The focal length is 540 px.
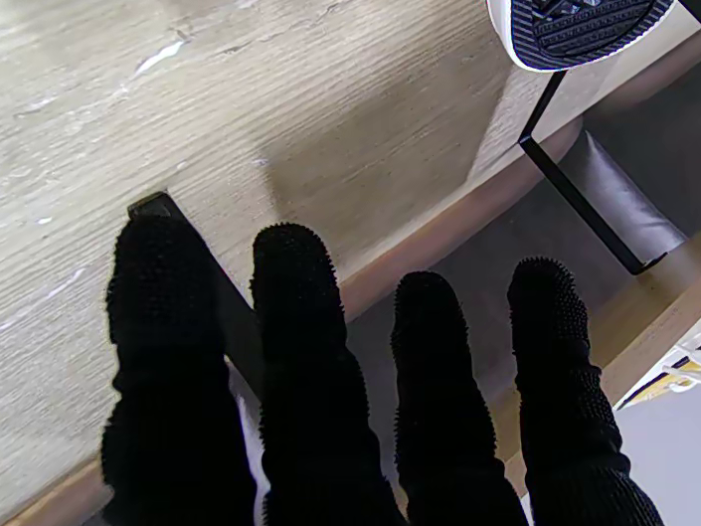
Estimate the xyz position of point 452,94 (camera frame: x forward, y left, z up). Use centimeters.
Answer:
(29.5, -5.7, 9.3)

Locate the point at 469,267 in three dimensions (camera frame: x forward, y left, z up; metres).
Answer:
(0.475, -0.108, -0.004)

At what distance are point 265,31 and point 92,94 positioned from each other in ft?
0.17

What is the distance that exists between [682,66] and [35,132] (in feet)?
1.95

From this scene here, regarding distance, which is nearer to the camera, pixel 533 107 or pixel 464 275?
pixel 533 107

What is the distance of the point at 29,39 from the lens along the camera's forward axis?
0.13 metres

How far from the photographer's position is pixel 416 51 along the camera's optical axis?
23.5cm

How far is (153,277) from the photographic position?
0.09 m

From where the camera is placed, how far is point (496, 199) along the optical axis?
1.596 ft

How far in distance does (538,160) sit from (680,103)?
21.6 centimetres

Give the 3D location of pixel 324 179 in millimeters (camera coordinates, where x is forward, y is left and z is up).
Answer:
(284, 12, 43)

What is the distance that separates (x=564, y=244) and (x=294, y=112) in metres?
0.34

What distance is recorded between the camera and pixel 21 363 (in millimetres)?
253

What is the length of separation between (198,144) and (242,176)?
3.6cm

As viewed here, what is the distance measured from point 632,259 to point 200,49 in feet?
1.25

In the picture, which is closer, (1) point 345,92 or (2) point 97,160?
(2) point 97,160

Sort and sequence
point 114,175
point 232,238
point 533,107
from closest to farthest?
point 114,175 → point 232,238 → point 533,107

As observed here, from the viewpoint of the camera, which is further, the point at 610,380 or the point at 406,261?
the point at 406,261

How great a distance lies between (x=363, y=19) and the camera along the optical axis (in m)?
0.20

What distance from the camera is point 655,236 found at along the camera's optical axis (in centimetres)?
47.4

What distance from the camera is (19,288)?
20.8cm

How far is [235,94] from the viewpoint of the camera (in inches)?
7.47

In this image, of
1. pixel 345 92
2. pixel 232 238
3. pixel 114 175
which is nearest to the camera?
pixel 114 175
